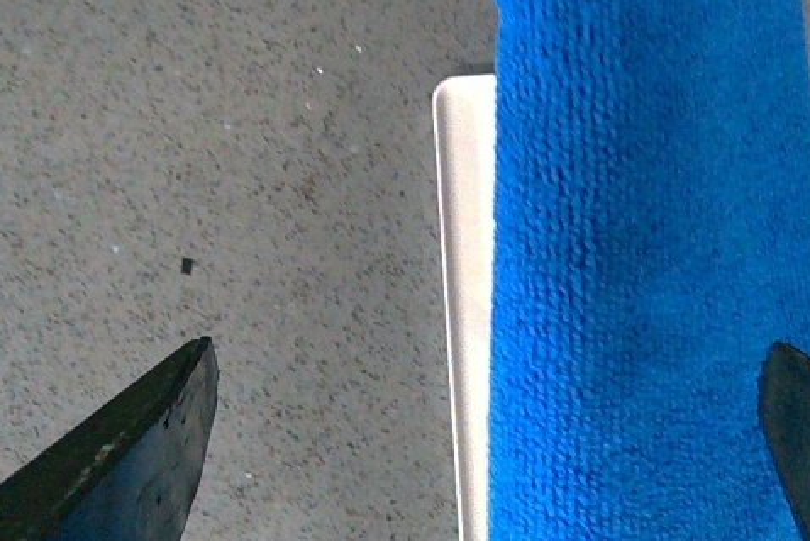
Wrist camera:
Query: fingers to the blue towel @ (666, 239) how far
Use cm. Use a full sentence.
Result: The distance from the fingertips to the blue towel is 5.2 centimeters.
